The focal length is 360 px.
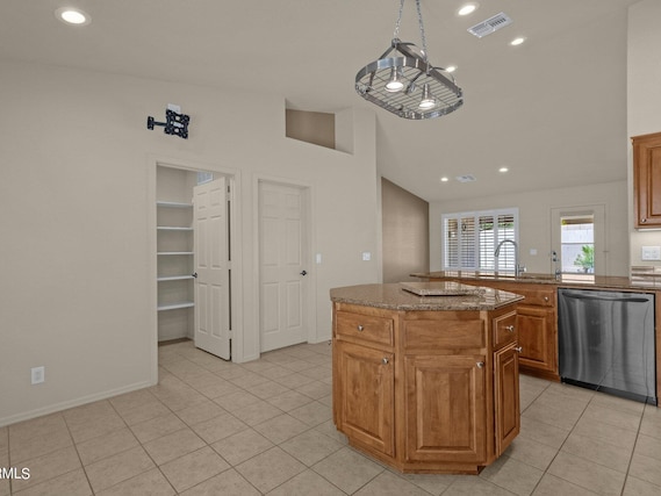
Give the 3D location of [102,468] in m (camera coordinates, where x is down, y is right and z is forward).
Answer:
(1.26, -1.31, 2.05)

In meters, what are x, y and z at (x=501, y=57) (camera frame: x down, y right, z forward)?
(-2.10, 1.88, 4.09)

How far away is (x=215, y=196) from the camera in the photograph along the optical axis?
4129 millimetres

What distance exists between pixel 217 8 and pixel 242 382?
9.95 feet

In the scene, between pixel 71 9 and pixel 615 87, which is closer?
pixel 71 9

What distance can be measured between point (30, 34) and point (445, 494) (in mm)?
3746

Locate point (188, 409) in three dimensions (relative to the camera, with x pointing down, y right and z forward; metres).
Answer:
(1.26, -1.11, 2.81)

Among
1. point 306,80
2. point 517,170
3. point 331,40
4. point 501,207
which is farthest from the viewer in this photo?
point 501,207

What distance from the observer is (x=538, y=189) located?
25.1 ft

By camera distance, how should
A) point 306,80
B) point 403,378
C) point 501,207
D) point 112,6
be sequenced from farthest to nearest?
point 501,207 → point 306,80 → point 112,6 → point 403,378

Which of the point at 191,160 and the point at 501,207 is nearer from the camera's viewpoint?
the point at 191,160

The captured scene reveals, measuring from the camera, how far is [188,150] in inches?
139

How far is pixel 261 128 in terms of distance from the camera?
4.11 metres

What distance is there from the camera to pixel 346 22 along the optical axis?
290 cm

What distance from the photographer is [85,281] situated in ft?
9.66

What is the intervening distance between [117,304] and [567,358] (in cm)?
393

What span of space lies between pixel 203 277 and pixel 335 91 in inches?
108

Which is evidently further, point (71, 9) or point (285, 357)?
point (285, 357)

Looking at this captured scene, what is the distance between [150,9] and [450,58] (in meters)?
2.93

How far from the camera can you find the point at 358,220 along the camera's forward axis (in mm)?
5177

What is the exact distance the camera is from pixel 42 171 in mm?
2746

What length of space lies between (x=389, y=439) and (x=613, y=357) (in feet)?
7.26

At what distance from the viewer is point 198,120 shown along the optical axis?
3.62 metres
